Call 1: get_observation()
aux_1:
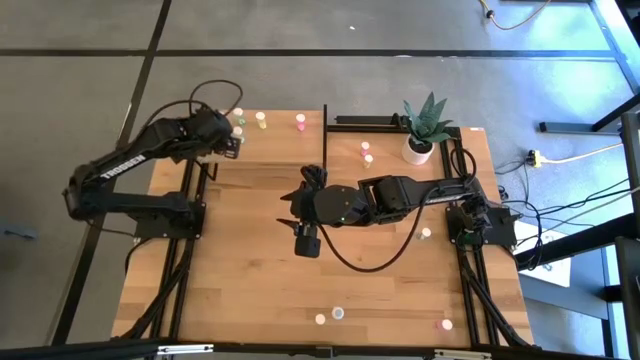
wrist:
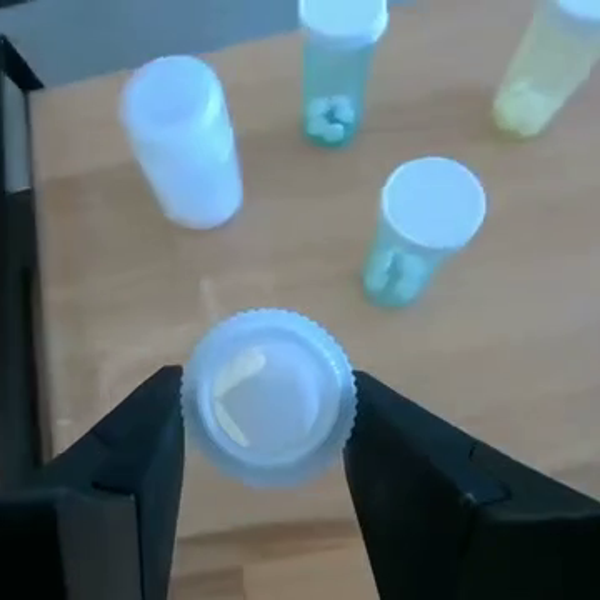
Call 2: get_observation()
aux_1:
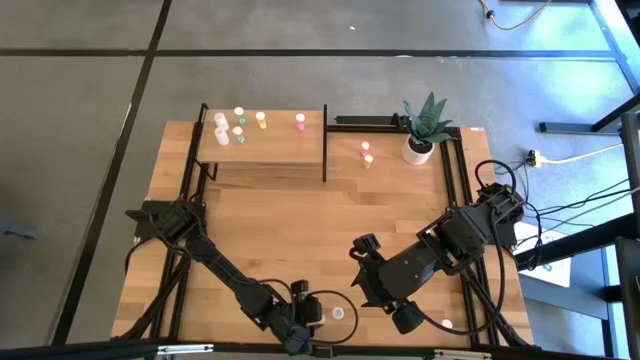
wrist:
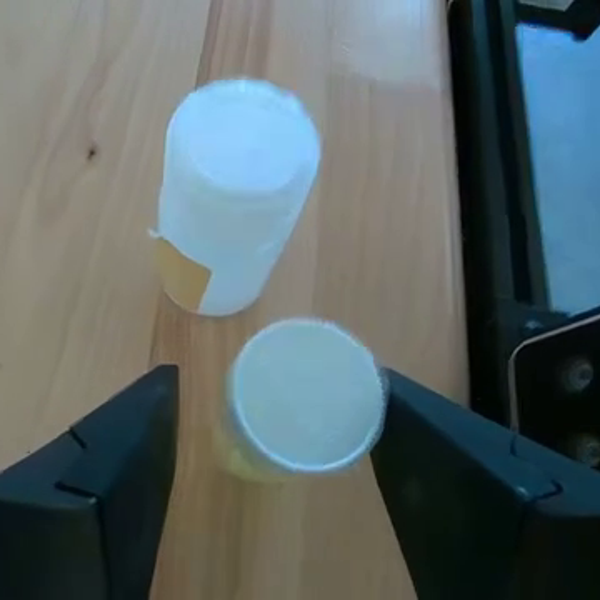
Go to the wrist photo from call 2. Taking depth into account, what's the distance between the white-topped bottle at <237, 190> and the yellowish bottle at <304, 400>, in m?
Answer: About 0.044 meters.
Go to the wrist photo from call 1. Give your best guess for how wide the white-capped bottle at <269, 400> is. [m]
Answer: About 0.031 meters.
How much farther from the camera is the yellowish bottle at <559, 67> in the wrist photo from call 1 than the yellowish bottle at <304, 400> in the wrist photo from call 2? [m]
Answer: 0.085 meters.
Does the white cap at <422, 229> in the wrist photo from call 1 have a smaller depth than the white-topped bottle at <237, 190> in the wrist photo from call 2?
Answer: Nope.
